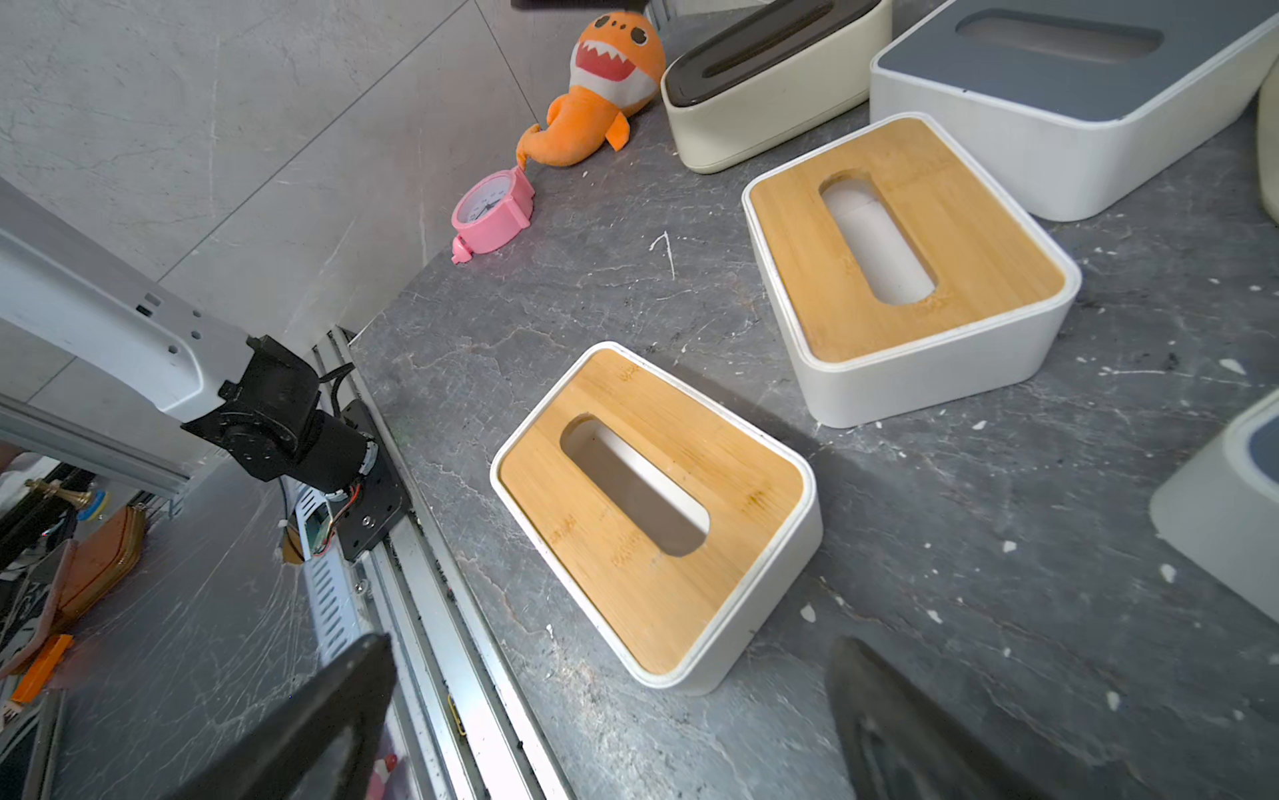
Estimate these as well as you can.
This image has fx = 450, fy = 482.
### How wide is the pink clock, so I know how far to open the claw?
The pink clock is approximately 109 millimetres in width.

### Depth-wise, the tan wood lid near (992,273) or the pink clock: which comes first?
When the tan wood lid near (992,273) and the pink clock are compared by distance to the camera, the closer is the tan wood lid.

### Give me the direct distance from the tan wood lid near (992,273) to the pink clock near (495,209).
The actual distance between the tan wood lid near (992,273) and the pink clock near (495,209) is close to 497 millimetres.

